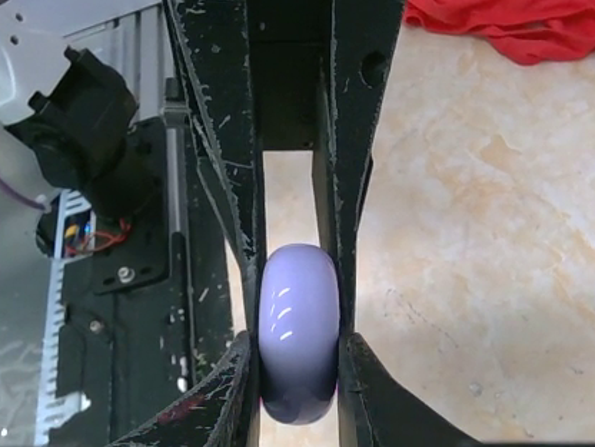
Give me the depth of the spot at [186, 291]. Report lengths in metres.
about 0.478 metres
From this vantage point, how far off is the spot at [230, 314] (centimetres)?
about 45.3 centimetres
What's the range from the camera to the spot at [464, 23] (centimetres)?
about 54.0 centimetres
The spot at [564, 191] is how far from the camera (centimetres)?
about 42.6 centimetres
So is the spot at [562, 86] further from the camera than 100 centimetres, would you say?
no
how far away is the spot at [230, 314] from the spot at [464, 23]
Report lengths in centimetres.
about 34.9 centimetres
